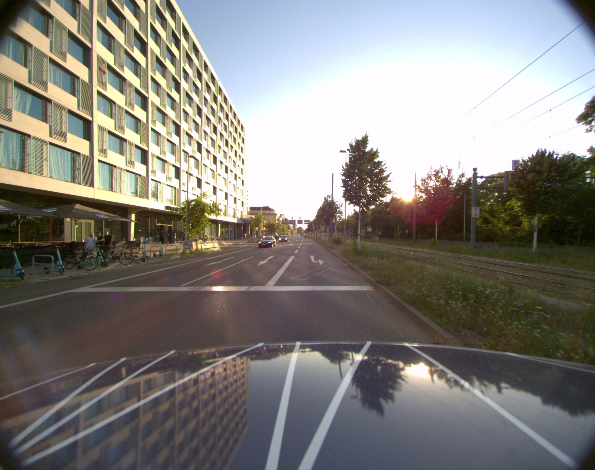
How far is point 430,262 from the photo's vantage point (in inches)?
465

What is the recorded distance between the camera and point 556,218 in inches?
917

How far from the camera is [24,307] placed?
5368 mm

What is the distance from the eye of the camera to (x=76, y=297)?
6.21 metres

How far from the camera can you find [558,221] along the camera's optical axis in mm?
23692

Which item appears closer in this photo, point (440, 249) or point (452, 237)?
point (440, 249)

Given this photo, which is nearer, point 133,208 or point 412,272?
point 412,272

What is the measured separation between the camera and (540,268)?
9.98 m

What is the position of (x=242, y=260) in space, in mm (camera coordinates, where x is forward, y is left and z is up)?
(14125, 3769, -1590)

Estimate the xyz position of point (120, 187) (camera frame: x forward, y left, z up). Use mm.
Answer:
(19403, 16575, 4600)

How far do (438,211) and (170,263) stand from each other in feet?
83.8

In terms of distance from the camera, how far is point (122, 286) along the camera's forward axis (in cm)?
746

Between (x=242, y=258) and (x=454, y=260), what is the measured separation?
13.8m

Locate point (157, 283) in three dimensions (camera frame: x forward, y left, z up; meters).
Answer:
(7.86, 5.32, -1.72)

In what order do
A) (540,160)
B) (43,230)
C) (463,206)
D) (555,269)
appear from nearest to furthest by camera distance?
(555,269) < (540,160) < (43,230) < (463,206)

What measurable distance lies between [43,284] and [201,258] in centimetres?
826

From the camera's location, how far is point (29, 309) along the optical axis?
5172mm

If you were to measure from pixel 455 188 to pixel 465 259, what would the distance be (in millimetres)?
29355

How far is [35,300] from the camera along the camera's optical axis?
5967 mm

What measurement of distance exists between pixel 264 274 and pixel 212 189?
110 ft

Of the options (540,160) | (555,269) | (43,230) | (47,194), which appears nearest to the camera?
(555,269)

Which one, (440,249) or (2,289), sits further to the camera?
(440,249)

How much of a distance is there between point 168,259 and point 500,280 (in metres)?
18.2
